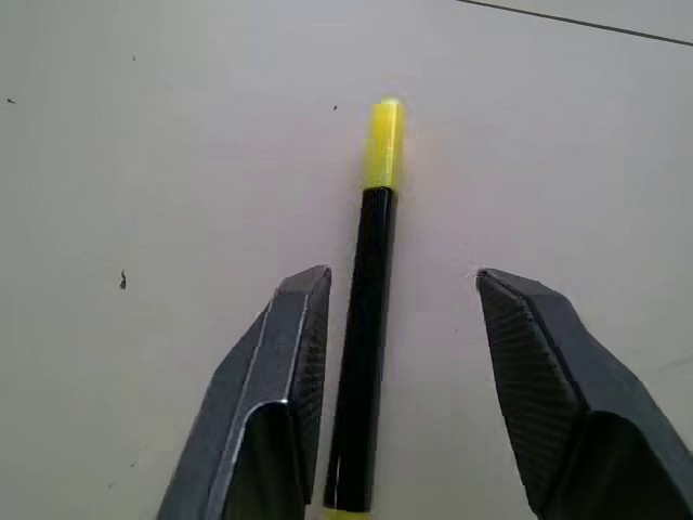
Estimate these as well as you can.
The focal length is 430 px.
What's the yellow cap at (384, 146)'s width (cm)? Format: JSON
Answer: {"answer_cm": 1.3}
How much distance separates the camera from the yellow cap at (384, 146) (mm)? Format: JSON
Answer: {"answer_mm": 135}
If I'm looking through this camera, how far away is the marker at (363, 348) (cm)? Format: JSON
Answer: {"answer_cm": 12.0}
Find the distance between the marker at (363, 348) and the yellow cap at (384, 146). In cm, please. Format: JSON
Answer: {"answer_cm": 6.3}
